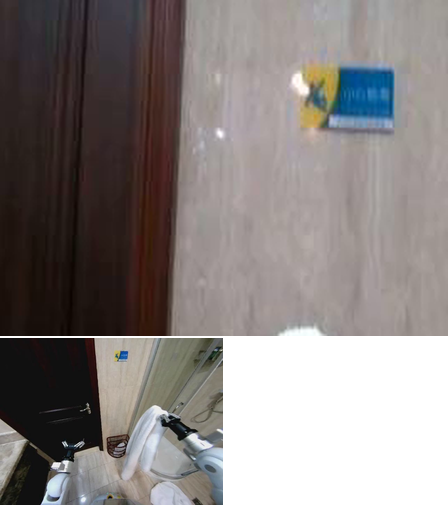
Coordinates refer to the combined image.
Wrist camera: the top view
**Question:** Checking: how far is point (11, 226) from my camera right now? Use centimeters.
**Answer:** 88.5 cm

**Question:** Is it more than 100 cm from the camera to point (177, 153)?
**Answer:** no

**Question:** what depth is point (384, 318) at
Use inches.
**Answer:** 26.1 in

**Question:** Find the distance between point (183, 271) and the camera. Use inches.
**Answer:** 28.5 in

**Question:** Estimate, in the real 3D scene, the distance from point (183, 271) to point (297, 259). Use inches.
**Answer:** 5.9 in

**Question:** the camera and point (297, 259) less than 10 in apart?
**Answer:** no

